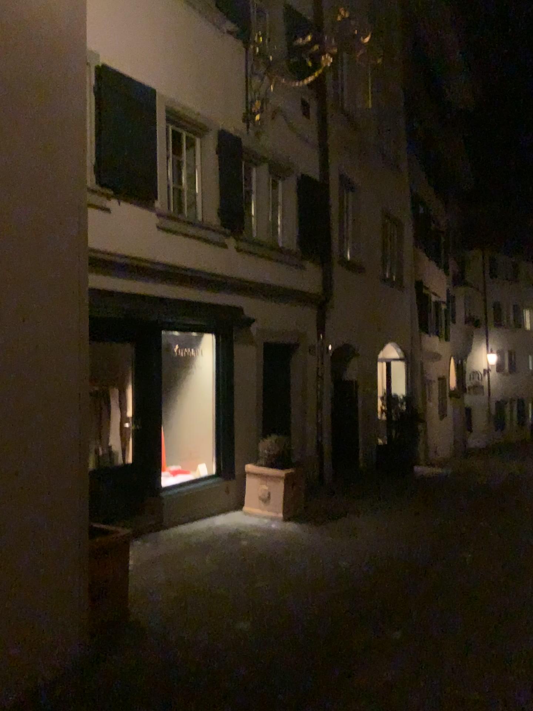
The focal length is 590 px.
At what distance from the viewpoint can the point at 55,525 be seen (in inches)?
117

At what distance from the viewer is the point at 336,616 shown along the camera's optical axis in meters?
4.03

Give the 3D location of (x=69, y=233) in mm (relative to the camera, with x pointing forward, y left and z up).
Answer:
(3059, 1008, 588)

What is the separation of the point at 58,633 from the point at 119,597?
1063 millimetres

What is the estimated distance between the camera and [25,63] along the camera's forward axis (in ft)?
9.32

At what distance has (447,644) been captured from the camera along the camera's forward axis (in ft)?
11.8

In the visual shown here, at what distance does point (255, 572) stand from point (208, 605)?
82 cm

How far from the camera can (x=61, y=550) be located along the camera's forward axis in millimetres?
3014

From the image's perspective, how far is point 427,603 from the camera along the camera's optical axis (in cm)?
428

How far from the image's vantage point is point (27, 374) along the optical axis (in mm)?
2826

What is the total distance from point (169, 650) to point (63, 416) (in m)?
1.51

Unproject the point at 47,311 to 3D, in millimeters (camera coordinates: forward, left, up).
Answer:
(2943, 1079, 181)

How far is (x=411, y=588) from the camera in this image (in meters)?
4.57

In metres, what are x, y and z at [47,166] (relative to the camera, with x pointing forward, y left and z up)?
(2.95, 1.08, 0.90)

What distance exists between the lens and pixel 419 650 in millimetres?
3545
